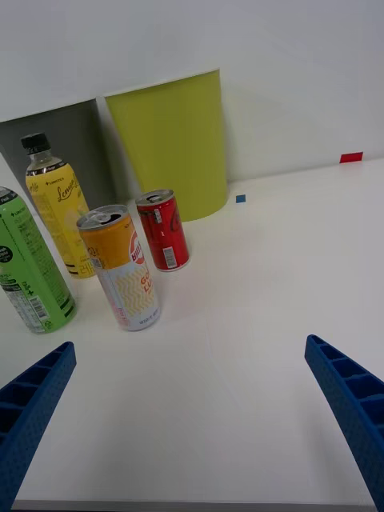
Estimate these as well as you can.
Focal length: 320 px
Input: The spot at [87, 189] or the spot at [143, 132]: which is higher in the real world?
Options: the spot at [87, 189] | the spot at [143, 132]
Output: the spot at [143, 132]
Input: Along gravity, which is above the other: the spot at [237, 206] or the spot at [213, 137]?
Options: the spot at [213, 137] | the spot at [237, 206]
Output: the spot at [213, 137]
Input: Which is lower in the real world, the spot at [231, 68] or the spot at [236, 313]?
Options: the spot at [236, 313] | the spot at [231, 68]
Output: the spot at [236, 313]
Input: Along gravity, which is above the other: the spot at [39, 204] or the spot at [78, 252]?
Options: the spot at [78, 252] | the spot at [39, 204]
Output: the spot at [39, 204]
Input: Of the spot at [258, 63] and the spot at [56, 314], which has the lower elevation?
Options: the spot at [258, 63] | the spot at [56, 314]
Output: the spot at [56, 314]
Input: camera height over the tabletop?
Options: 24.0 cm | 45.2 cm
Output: 24.0 cm
